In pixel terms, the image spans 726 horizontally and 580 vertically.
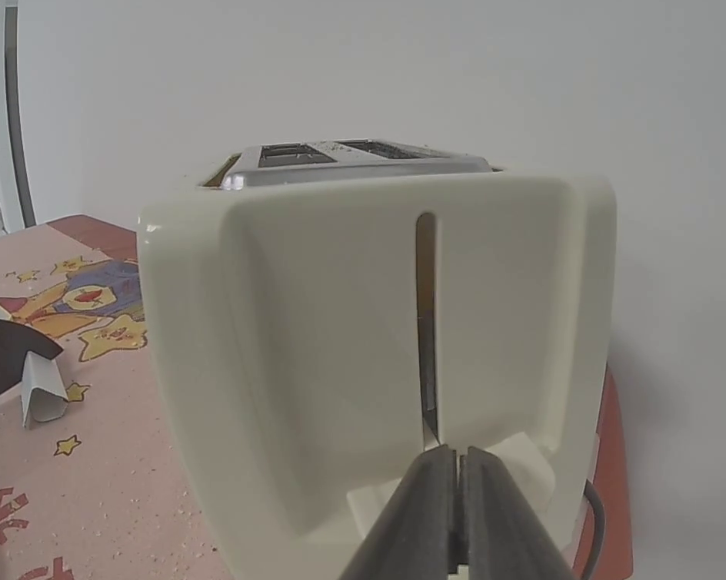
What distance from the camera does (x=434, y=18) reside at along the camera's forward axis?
26.0cm

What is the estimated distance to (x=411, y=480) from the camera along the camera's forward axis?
8.0 centimetres

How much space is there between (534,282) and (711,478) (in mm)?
334

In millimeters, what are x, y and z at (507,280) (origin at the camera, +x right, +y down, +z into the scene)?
(32, -2, 85)

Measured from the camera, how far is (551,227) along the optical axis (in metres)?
0.084

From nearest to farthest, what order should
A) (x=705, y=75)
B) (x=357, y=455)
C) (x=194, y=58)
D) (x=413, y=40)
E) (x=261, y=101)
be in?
(x=357, y=455), (x=705, y=75), (x=413, y=40), (x=261, y=101), (x=194, y=58)

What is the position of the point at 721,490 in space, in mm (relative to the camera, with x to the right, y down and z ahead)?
(294, 187, 235)

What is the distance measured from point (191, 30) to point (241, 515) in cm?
56.6

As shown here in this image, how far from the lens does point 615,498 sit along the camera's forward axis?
0.908 ft

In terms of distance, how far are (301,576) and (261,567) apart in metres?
0.011

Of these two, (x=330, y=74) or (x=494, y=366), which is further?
(x=330, y=74)

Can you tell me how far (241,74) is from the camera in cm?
41.3

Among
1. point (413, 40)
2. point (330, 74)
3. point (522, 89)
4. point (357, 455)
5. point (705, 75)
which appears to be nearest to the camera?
point (357, 455)

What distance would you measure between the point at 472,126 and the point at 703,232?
0.596 ft

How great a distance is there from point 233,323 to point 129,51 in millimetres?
749

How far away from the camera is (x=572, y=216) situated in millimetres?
84

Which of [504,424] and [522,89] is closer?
[504,424]

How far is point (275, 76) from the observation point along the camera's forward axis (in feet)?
1.250

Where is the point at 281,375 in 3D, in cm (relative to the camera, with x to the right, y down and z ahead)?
(-1.7, 1.7, 8.2)

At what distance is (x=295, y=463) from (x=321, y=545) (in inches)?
1.01

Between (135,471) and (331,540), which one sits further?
(135,471)

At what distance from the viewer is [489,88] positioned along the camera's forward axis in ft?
0.832

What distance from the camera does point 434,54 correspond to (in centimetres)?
27.0
